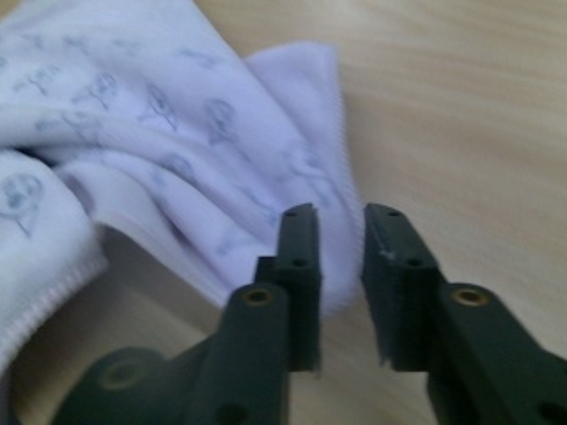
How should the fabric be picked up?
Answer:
Pinch its edge gently and lift
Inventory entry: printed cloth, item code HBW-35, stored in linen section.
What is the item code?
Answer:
The item code is HBW-35.
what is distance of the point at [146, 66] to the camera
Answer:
Close to 198mm.
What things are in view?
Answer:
Patterned cloth, wooden surface, black gripper fingers
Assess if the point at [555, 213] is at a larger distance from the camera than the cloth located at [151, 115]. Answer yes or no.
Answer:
No
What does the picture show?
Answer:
A black gripper is positioned at the edge of a pale, crumpled cloth with a printed pattern, lying on a light wooden surface.
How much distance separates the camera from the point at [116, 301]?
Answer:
172mm or so.
